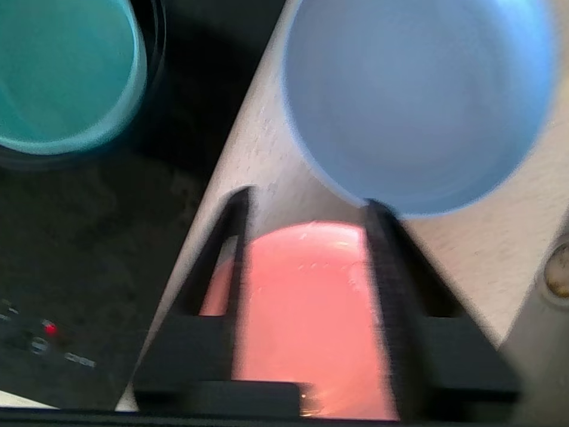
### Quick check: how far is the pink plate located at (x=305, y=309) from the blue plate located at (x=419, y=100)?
Between the pink plate located at (x=305, y=309) and the blue plate located at (x=419, y=100), the distance is 183 mm.

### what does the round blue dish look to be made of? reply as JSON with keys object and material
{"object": "blue dish", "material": "plastic"}

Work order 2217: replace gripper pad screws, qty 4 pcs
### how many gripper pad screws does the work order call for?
It calls for 4 pcs.

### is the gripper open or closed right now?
Open, jaws apart

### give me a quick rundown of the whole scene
Looking down past a black two-jaw gripper at a pale countertop next to a dark, glossy panel with a small red light. A blue round dish sits on the counter, a pinkish-red one is between the jaws, and a teal one is on the dark surface. Part of another small round item shows at the right edge.

